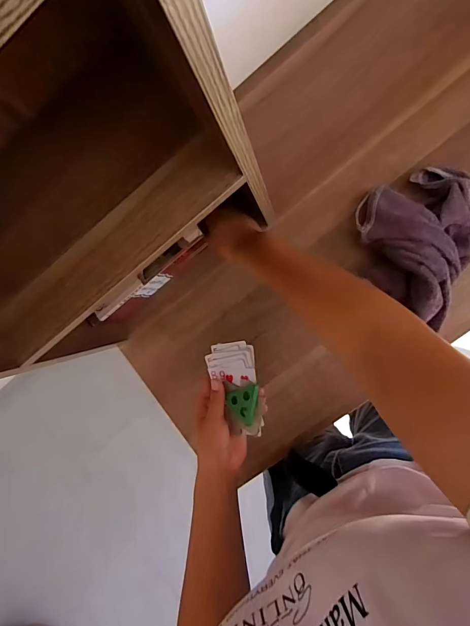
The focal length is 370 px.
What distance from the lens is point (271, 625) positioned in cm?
25.8

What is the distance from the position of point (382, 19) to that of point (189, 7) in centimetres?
51.1

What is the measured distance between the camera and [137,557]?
170.9 centimetres

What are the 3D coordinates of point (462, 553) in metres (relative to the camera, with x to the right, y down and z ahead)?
(0.126, 0.133, 0.207)

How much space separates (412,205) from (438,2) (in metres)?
0.282

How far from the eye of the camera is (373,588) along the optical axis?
0.704 feet

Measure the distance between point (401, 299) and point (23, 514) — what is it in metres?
1.838

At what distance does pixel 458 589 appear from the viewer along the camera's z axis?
7.44 inches

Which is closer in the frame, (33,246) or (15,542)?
(33,246)

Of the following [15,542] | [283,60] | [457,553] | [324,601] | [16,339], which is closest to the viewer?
[457,553]

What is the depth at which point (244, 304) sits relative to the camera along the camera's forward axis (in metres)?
0.569

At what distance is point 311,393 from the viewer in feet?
1.869

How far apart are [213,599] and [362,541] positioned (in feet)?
0.785

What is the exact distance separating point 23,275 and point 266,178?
0.354 m

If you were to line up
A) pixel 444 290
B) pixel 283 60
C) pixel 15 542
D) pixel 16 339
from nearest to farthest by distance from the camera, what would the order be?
pixel 16 339
pixel 444 290
pixel 283 60
pixel 15 542

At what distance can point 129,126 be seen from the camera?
367 mm

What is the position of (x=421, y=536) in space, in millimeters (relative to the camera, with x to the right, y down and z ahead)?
(116, 139, 233)

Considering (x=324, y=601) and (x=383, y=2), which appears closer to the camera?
(x=324, y=601)

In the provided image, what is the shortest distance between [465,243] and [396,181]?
12.5cm

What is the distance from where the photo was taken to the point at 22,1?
0.352ft

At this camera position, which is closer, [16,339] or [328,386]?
[16,339]

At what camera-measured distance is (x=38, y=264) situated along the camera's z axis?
0.397 metres

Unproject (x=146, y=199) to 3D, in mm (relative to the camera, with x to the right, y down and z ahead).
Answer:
(-83, -107, 349)
